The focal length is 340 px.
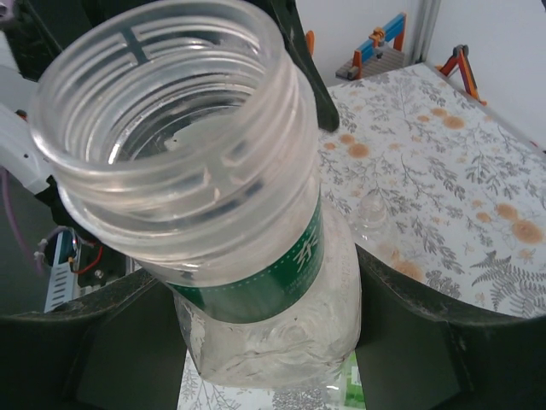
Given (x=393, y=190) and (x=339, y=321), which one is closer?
(x=339, y=321)

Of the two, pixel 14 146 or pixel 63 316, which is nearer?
pixel 63 316

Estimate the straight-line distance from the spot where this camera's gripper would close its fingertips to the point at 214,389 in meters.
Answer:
0.33

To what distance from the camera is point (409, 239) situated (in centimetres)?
50.0

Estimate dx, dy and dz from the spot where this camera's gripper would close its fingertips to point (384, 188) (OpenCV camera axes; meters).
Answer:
(0.188, -0.045, 0.420)

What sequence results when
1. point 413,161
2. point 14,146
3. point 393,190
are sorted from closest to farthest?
point 14,146, point 393,190, point 413,161

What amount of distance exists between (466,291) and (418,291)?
0.42 meters

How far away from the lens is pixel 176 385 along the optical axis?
11.2cm

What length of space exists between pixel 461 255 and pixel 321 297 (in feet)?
1.50

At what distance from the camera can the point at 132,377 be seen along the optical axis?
3.09 inches

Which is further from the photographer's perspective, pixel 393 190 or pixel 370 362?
pixel 393 190

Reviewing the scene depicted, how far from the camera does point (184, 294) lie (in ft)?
0.27

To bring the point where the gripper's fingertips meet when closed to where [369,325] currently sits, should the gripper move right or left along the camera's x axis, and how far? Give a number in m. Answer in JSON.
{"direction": "right", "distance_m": 0.032}

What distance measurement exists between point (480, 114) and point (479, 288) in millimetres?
392

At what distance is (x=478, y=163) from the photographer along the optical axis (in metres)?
0.58

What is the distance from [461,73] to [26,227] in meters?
0.95

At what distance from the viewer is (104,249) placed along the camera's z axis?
0.54 metres

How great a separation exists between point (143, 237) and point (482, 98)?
33.02 inches

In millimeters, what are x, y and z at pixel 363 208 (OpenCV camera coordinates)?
(94, 5, 355)

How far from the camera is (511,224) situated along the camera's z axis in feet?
1.63

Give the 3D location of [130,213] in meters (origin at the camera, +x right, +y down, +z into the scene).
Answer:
(-0.026, 0.002, 0.061)

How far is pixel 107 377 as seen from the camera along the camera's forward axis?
6.7 cm

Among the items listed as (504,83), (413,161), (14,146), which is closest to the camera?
(14,146)

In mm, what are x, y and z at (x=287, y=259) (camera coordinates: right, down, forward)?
(3, 13, 78)

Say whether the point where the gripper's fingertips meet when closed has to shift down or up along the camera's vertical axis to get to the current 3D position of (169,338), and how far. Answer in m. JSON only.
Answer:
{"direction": "down", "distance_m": 0.024}

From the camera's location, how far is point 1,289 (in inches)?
20.66

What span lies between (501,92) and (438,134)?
0.544 feet
